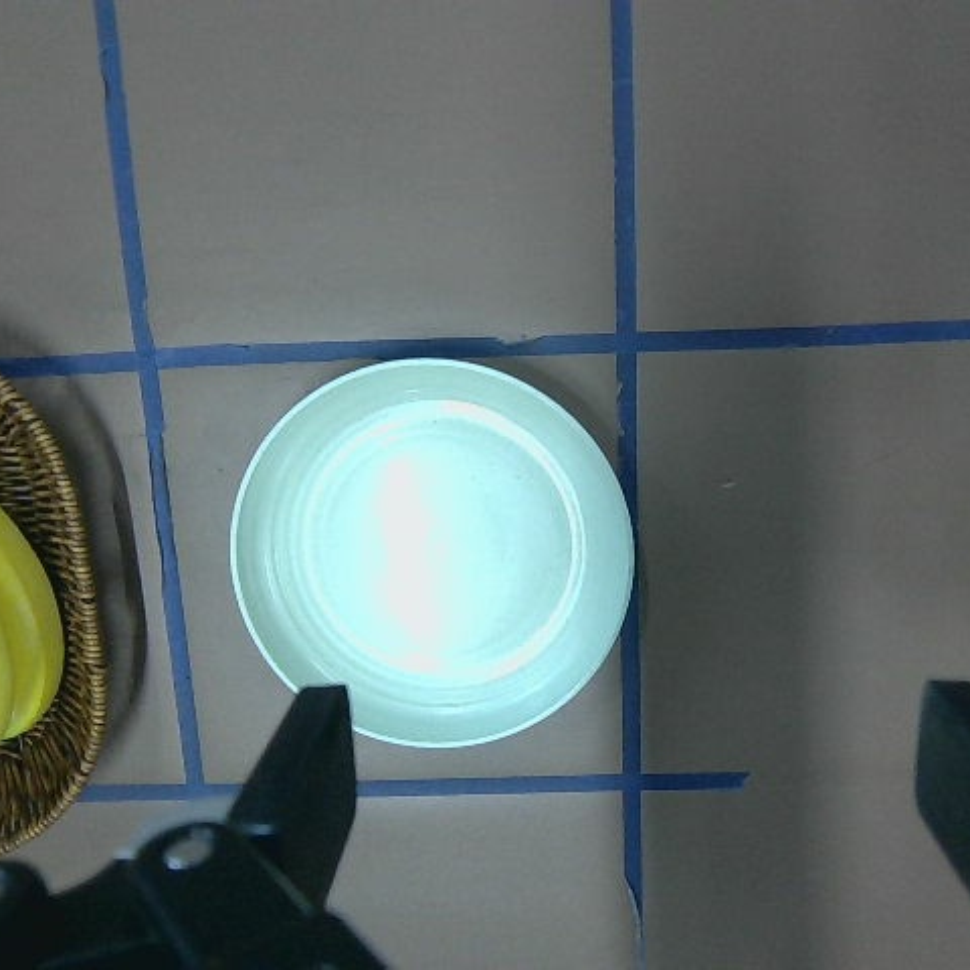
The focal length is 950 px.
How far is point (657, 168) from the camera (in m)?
0.45
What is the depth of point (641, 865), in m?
0.53
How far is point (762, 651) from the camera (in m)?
0.50
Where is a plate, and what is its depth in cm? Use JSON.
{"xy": [435, 544], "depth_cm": 48.2}
